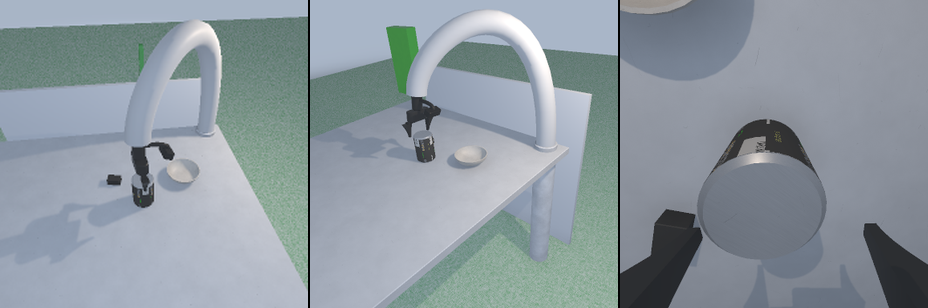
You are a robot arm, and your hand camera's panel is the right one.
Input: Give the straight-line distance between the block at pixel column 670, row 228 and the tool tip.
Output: The block at pixel column 670, row 228 is 15.4 cm away.
